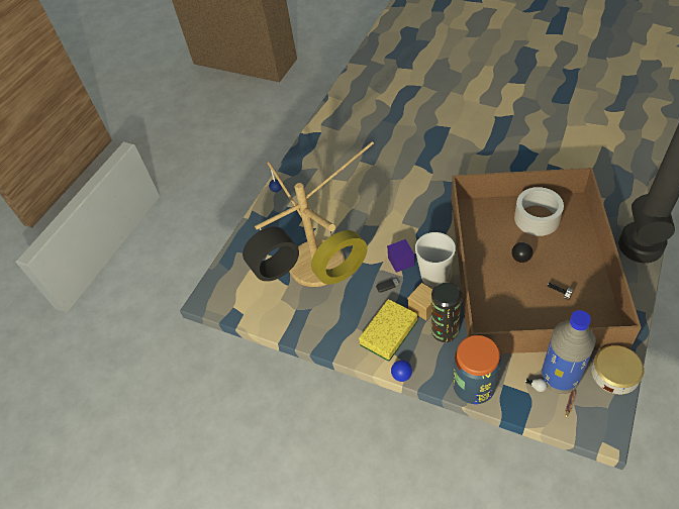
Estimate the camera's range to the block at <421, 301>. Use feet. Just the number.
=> 4.1
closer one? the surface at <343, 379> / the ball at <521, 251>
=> ball at <521, 251>
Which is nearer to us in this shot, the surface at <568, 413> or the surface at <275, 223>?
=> surface at <568, 413>
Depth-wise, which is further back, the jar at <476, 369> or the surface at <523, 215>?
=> surface at <523, 215>
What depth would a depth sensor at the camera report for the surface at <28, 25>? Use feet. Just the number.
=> 7.0
